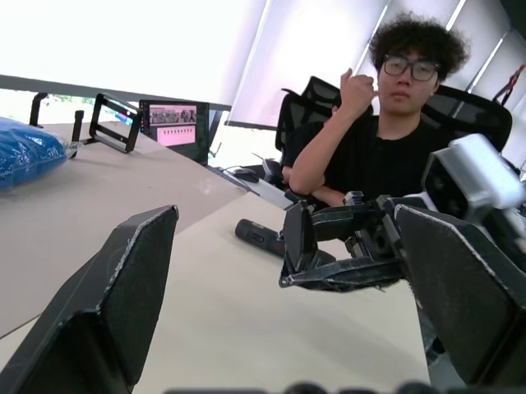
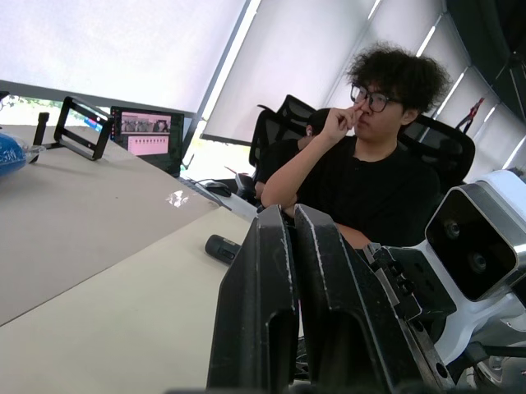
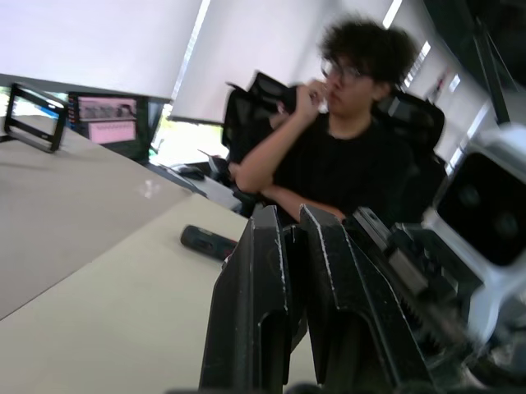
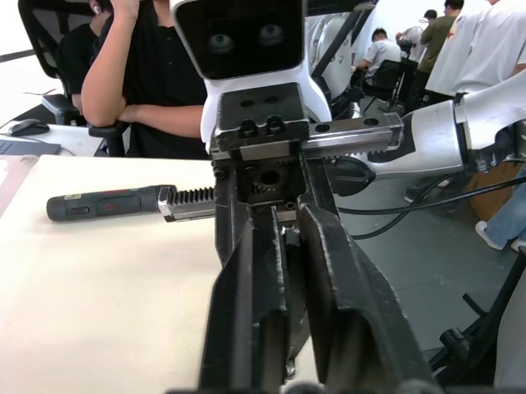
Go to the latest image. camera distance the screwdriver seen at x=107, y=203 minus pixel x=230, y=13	328 millimeters
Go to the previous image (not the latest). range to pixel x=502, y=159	132 millimeters
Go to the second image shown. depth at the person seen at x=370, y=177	969 millimeters
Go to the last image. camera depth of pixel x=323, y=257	67 millimeters
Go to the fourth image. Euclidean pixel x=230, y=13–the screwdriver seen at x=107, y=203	389 millimeters
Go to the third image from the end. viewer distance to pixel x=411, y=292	152 millimeters
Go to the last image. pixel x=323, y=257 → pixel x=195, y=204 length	103 millimeters
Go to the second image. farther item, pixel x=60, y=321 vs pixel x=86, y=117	pixel x=86, y=117
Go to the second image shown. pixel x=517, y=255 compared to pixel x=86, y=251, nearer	pixel x=517, y=255
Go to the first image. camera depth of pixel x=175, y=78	1104 millimeters
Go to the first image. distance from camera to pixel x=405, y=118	892 millimeters
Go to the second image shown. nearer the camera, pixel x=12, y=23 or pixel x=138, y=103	pixel x=12, y=23
